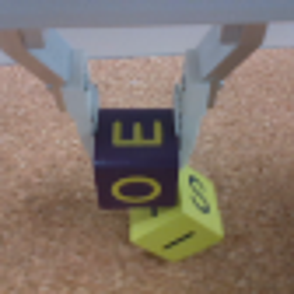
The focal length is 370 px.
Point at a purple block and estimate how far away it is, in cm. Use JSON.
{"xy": [134, 152], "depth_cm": 16.4}
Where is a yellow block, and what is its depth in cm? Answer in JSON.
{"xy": [180, 232], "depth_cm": 18.2}
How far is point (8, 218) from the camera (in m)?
0.207
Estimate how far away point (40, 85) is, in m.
0.290
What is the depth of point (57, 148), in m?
0.247
